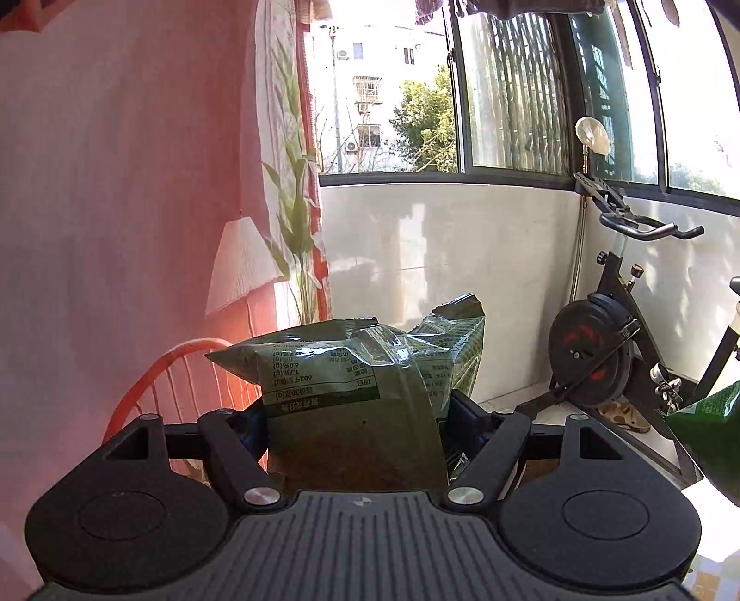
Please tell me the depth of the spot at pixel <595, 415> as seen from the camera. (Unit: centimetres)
122.7 centimetres
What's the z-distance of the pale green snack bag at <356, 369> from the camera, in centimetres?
11.7 centimetres
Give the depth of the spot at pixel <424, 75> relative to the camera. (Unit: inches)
45.3 inches
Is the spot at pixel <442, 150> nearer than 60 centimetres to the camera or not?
no
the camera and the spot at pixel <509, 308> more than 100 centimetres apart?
yes
